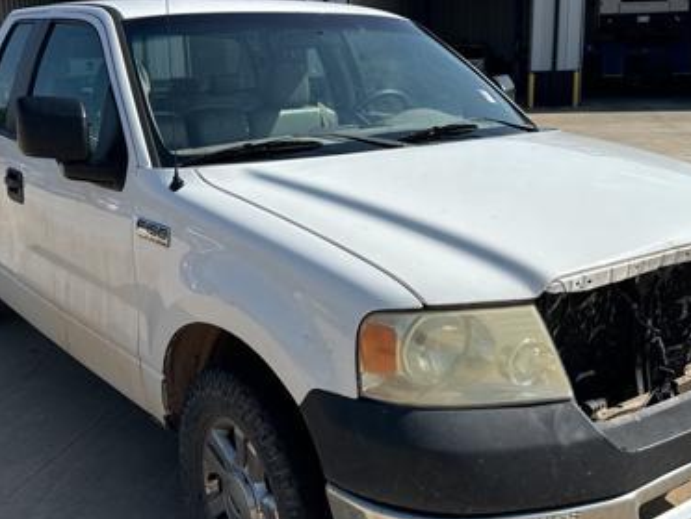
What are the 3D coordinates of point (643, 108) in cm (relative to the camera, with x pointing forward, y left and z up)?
(2274, -740, 373)

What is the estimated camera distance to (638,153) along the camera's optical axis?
11.5 ft

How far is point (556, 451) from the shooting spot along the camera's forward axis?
2010 millimetres

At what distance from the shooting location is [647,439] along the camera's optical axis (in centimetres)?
215

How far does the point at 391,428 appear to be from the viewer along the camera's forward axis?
202 cm

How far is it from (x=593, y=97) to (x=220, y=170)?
26.6 metres

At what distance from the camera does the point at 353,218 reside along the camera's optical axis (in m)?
2.41

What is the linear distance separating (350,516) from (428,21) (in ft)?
118

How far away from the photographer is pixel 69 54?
12.4 feet

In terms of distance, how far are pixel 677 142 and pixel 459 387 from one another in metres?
14.1

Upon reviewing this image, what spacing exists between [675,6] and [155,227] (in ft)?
92.4

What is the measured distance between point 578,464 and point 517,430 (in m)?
0.16

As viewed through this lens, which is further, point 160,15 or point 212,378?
point 160,15

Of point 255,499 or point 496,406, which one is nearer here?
point 496,406

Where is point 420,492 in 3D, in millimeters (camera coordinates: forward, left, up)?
(2009, -166, -513)

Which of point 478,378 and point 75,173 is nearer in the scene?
point 478,378

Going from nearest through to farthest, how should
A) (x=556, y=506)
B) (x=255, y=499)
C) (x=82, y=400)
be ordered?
(x=556, y=506), (x=255, y=499), (x=82, y=400)

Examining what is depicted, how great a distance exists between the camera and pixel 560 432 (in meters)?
2.03

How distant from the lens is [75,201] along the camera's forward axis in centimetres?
336

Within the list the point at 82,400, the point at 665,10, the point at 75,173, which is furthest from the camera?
the point at 665,10

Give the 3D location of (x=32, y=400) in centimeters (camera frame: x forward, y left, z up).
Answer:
(449, 153, -69)

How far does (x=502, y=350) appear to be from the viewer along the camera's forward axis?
207 cm

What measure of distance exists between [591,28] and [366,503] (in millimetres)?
30026
